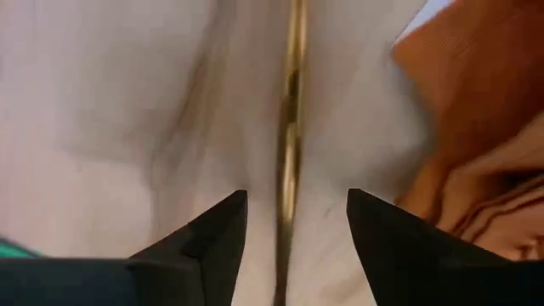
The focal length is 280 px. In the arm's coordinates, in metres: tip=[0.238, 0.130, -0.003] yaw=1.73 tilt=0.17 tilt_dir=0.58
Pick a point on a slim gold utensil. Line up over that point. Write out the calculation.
Slim gold utensil: at (290, 161)
Where the gripper would land: (299, 201)
Offset right in the image ≈ -0.005 m
Offset up in the image ≈ 0.019 m
Image right, in the arm's axes = (cos(yaw), sin(yaw)) = (cos(1.73), sin(1.73)) = (-0.159, 0.987)
Image up, in the arm's axes = (-sin(yaw), cos(yaw)) = (-0.987, -0.159)
Move = offset right × image right + offset up × image up = -0.005 × (-0.159, 0.987) + 0.019 × (-0.987, -0.159) = (-0.018, -0.008) m
Goal = tip + move = (0.238, 0.130) + (-0.018, -0.008) = (0.220, 0.122) m
Distance to move = √((-0.018)² + (-0.008)²) = 0.01970 m
Lined up already (within 0.02 m)? 0.01970 < 0.02, so yes
